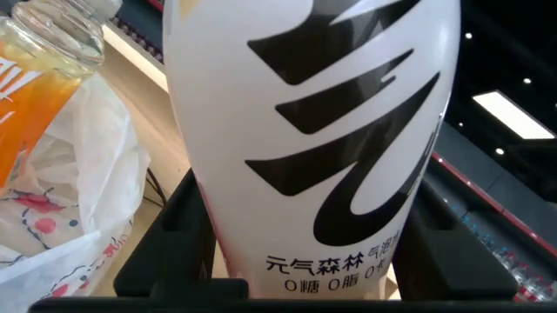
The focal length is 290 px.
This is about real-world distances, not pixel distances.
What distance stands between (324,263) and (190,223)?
3.9 centimetres

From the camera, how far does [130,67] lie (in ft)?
1.682

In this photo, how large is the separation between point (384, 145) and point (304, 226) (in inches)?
1.01

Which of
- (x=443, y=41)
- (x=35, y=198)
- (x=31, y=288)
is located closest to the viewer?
(x=443, y=41)

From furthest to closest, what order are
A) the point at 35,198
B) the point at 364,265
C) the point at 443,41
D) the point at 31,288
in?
1. the point at 35,198
2. the point at 31,288
3. the point at 364,265
4. the point at 443,41

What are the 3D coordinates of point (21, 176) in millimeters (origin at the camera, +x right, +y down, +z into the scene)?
(-253, 22, 278)

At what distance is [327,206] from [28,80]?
26.3 cm

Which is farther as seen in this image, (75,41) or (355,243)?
(75,41)

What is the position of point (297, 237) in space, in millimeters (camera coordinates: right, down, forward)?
(5, 20, 68)

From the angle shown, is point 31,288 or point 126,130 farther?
point 126,130

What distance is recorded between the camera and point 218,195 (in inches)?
2.70

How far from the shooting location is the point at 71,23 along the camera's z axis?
0.218 m

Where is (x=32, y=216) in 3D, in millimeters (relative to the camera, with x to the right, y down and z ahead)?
(-232, 58, 266)

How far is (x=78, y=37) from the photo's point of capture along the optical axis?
8.74 inches

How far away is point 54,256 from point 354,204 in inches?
9.38

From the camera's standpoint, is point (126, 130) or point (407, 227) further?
point (126, 130)

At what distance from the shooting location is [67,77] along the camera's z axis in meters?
0.232

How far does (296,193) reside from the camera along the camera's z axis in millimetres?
62

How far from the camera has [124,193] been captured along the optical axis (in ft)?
0.908

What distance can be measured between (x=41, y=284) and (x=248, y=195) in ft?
0.720

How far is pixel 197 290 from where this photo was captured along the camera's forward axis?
0.061 metres

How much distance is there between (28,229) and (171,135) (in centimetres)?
28.2

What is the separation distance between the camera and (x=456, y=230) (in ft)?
0.253
